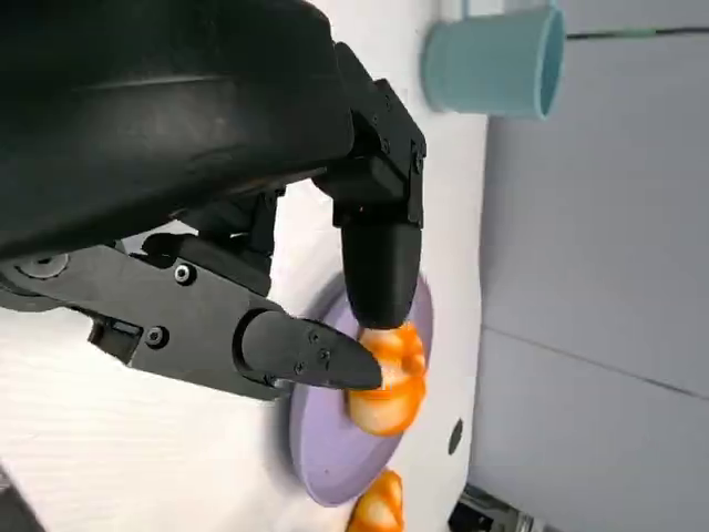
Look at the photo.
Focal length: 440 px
how far is the spot at pixel (668, 244) from the spot at pixel (532, 133) in real life
Answer: Roughly 18.3 cm
how far is the spot at pixel (543, 337) from the spot at pixel (559, 181) in real life
Answer: Roughly 20.4 cm
how far is the spot at pixel (478, 231) from the spot at pixel (623, 341) in real life
Answer: Roughly 21.3 cm
